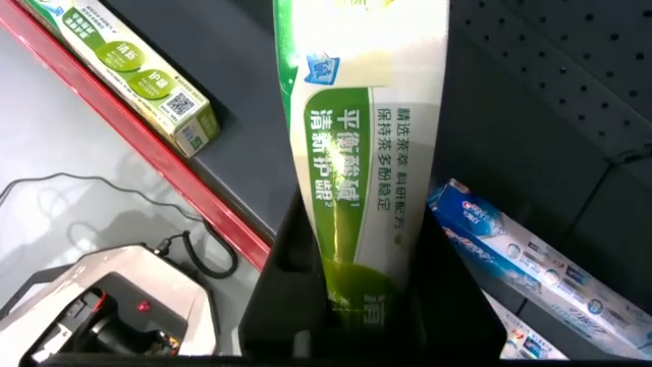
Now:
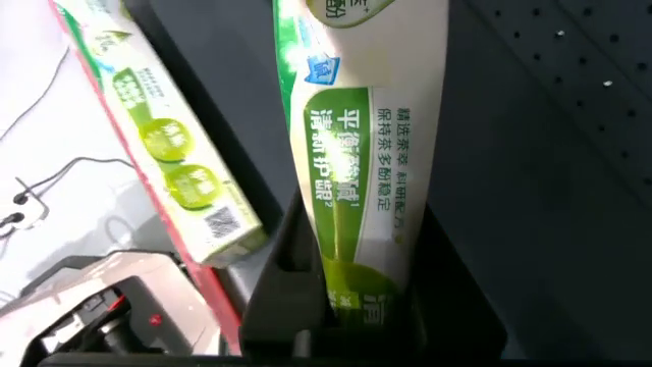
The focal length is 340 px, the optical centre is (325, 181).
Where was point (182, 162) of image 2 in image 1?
[140, 71]
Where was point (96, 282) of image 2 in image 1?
[72, 288]
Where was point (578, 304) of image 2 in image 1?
[456, 131]
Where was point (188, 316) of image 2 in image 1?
[175, 294]
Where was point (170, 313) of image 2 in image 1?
[156, 296]
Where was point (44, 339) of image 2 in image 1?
[34, 356]
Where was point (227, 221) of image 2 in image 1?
[185, 102]
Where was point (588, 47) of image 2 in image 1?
out of view
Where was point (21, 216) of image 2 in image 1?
out of view
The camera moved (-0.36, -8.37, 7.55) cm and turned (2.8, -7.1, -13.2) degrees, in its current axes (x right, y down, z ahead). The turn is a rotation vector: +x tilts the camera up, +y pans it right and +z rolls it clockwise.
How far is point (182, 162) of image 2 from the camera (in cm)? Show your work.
Same point in image 1: (140, 71)
Lens distortion: small
Corrected for the turn = (140, 71) rotated by (-2.8, 7.1, 13.2) degrees = (219, 62)
Parallax in y = 62 - 162 = -100 px
Pixels from centre = 62 - 181 = -119 px
Depth = (focal length * move down - pixels from centre * move ahead) / parallax = (340 * (-8.37) - (-119) * 7.55) / (-100) = (-2845.8 - (-898.45)) / (-100) = -1947.35 / (-100) = 19.5 cm
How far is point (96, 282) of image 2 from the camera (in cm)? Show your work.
Same point in image 1: (72, 288)
Lens distortion: small
Corrected for the turn = (72, 288) rotated by (-2.8, 7.1, 13.2) degrees = (112, 245)
Parallax in y = 245 - 282 = -37 px
Pixels from centre = 245 - 181 = 64 px
Depth = (focal length * move down - pixels from centre * move ahead) / parallax = (340 * (-8.37) - 64 * 7.55) / (-37) = (-2845.8 - 483.2) / (-37) = -3329 / (-37) = 90.0 cm
